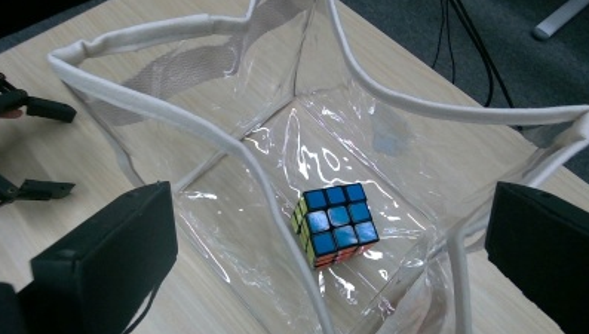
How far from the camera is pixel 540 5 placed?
4.635 feet

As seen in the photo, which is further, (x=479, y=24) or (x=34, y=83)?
(x=479, y=24)

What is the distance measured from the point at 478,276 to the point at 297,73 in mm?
305

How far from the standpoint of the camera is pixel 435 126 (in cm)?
38.5

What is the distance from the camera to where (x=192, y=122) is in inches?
5.52

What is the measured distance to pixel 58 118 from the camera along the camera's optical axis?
35.3 cm

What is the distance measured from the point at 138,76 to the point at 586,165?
1432 millimetres

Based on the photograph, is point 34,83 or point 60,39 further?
point 60,39

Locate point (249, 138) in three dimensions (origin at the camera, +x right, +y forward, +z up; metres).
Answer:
(-0.050, 0.367, 0.032)

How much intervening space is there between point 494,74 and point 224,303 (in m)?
1.36

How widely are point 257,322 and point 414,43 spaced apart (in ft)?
4.24

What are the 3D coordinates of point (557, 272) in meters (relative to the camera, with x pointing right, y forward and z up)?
(0.057, 0.068, -0.023)

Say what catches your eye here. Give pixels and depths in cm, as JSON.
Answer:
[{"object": "cube", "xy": [333, 223], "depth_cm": 26.8}]

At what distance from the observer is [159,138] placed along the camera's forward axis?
361 millimetres

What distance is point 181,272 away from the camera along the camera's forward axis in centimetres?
30.5

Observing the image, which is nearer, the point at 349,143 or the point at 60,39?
the point at 349,143

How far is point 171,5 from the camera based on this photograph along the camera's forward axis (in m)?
0.44

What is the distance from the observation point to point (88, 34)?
1.362 ft
